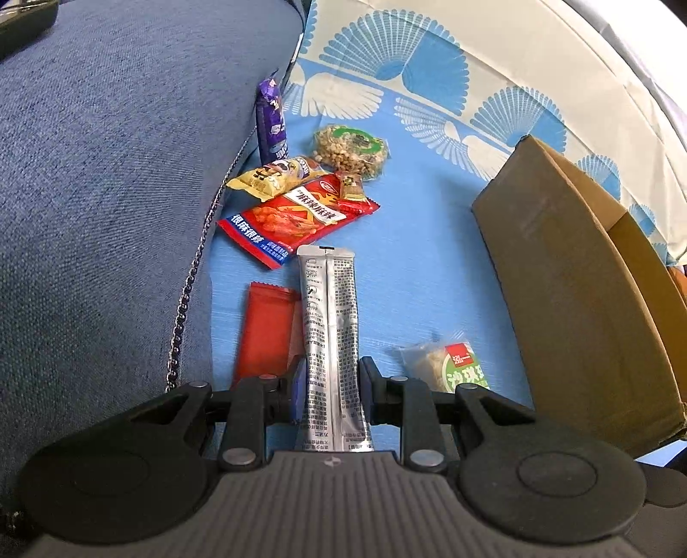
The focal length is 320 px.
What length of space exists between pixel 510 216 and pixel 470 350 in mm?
196

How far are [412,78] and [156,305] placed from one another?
57.6 cm

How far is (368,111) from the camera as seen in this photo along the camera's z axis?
18.97 inches

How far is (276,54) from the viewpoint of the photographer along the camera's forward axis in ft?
0.825

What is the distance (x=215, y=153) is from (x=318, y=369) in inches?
5.20

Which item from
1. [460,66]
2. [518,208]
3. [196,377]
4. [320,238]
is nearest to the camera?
[196,377]

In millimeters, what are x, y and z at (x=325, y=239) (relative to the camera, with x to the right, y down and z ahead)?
(-8, -40, 269)

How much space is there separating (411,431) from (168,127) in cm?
12.9

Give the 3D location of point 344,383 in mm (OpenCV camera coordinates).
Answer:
(4, 48, 154)

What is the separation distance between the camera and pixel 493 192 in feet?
1.161

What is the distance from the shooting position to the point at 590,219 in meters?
0.205

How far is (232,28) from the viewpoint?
15.8 cm

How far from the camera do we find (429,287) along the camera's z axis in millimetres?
276

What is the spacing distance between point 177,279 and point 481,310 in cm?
26.0

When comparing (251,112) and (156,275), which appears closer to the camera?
(156,275)

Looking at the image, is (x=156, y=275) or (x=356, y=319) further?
(x=356, y=319)

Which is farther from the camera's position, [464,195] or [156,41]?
[464,195]

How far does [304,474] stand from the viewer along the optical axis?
5.5 centimetres

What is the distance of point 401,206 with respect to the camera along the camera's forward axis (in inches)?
13.36

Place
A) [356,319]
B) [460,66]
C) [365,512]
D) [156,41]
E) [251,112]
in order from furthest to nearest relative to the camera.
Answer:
[460,66], [251,112], [356,319], [156,41], [365,512]

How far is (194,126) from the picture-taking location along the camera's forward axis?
0.392ft

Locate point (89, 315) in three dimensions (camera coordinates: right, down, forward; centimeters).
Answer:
(-6.6, 0.8, 6.6)

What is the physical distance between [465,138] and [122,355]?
0.637 m
